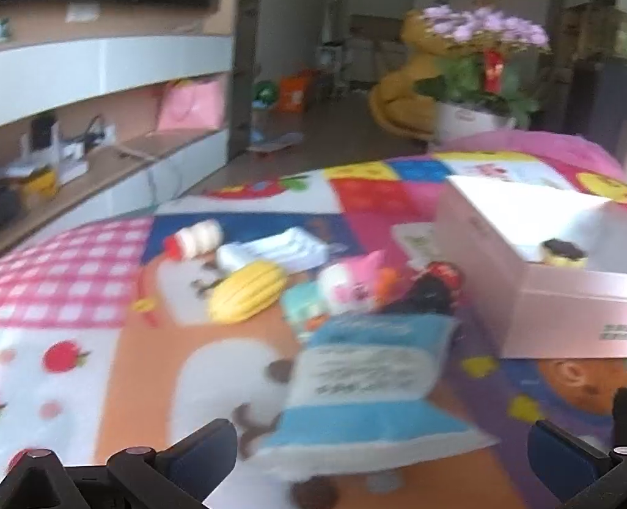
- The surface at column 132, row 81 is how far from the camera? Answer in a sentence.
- The z-distance from the camera to the surface at column 132, row 81 is 1.51 meters.
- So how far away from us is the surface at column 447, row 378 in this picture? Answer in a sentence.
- From where the picture was taken, the surface at column 447, row 378 is about 0.25 meters away.
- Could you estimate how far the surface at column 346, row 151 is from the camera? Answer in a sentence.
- The distance from the camera to the surface at column 346, row 151 is 2.83 meters.
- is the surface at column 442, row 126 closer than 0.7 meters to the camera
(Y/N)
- N.
